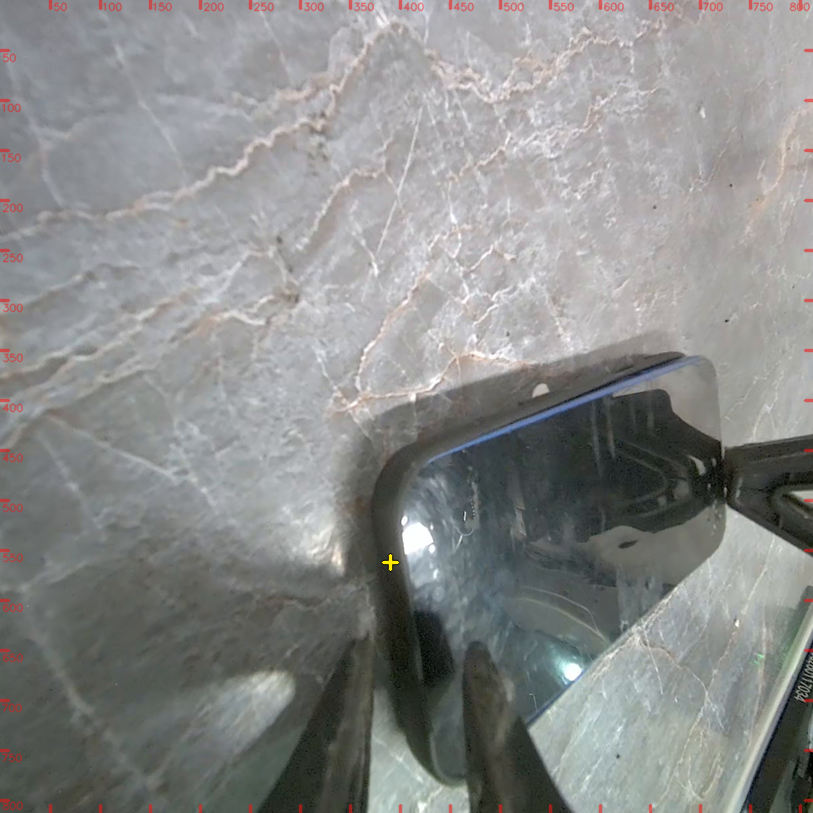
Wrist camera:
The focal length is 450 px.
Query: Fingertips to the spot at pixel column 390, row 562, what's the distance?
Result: around 20 mm
